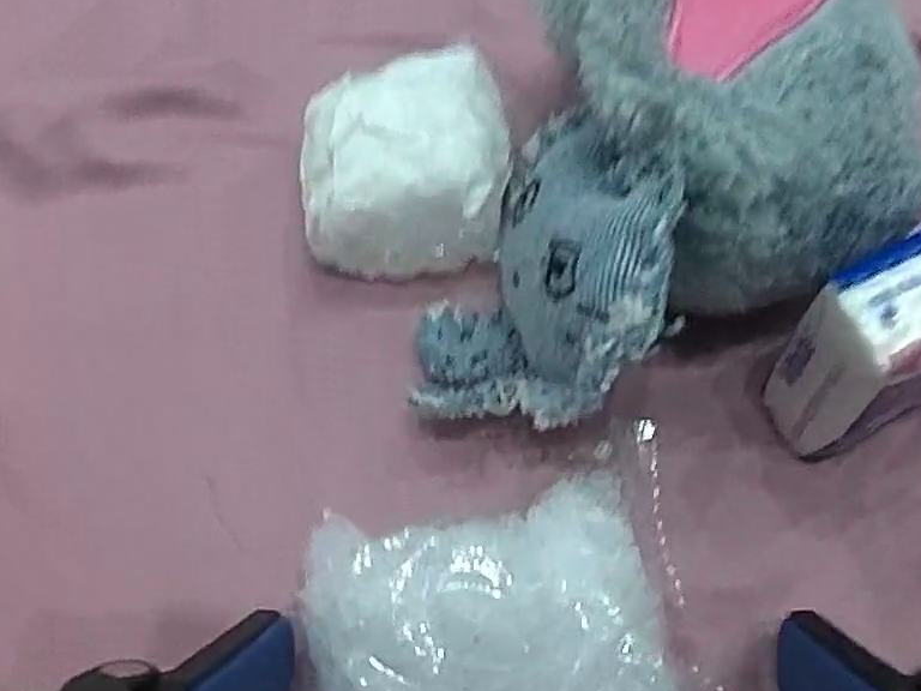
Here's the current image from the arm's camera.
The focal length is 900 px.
Ignore everything else; how wide is the white wad? About 4.3 centimeters, judging by the image.
How far does the small blue-grey knitted toy at pixel column 565, row 281 sit from the white wad at pixel column 404, row 173? That's roughly 4.5 centimeters.
Which of the two, the pink bedsheet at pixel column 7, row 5 or the white wad, is further from the camera? It would be the pink bedsheet.
